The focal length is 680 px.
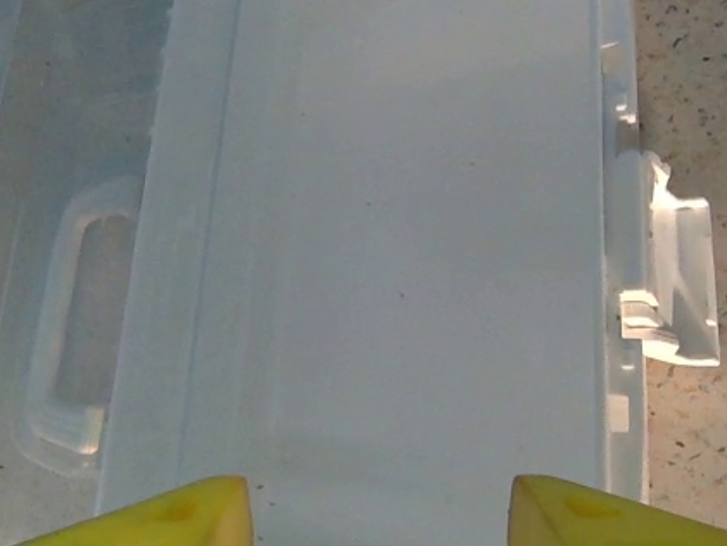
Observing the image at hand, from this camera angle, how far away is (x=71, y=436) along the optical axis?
31.6 cm

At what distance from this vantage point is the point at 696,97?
21.1cm

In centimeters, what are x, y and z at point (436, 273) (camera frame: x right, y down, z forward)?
(2.6, 0.0, 24.2)

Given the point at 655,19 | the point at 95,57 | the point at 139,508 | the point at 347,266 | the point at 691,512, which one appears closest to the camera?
the point at 139,508

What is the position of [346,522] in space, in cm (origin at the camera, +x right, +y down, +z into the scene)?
(-0.6, 8.7, 23.8)

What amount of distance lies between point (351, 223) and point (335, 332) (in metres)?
0.043

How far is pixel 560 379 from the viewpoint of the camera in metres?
0.211

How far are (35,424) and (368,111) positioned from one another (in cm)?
22.3

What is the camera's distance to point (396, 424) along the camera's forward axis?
23.7 cm

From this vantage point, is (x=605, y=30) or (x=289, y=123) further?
(x=289, y=123)

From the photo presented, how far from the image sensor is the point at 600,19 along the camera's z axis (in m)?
0.156

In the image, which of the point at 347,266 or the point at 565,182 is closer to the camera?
the point at 565,182

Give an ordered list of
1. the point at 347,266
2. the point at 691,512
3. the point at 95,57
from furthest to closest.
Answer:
the point at 95,57 → the point at 347,266 → the point at 691,512

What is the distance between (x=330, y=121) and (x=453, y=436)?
137mm

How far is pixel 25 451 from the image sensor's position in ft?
1.106

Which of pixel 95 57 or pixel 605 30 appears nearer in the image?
pixel 605 30

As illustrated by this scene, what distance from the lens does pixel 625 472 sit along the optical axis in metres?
0.136

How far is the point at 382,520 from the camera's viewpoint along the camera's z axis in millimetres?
231

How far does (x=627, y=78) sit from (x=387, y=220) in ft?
0.392

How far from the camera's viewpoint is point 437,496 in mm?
223

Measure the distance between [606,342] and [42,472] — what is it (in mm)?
290

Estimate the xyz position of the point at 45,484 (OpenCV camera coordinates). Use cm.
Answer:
(-15.2, 10.1, 32.4)

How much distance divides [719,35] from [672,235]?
7.1cm
